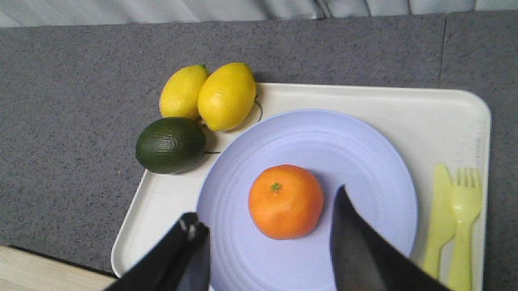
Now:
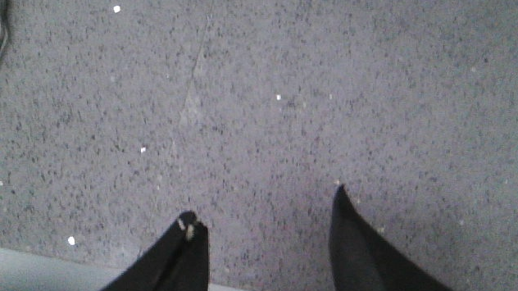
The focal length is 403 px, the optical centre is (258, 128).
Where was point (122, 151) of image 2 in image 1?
out of view
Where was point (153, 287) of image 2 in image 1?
on the gripper
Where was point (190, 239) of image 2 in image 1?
on the gripper
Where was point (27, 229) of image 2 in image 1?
out of view
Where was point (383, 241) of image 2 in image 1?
on the gripper
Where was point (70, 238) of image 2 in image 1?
out of view
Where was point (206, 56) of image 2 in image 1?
out of view
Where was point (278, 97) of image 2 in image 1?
out of view
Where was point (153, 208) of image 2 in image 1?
out of view
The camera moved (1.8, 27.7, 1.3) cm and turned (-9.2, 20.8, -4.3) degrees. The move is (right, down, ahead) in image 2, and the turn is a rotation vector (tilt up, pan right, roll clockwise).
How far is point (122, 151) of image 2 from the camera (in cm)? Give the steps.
Match in image 1: out of view, so can't triangulate
Depth by eye ≈ 30.4 cm
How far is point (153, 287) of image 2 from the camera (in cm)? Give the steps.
Match in image 1: it moves with the camera, so can't triangulate
Depth by eye ≈ 7.6 cm
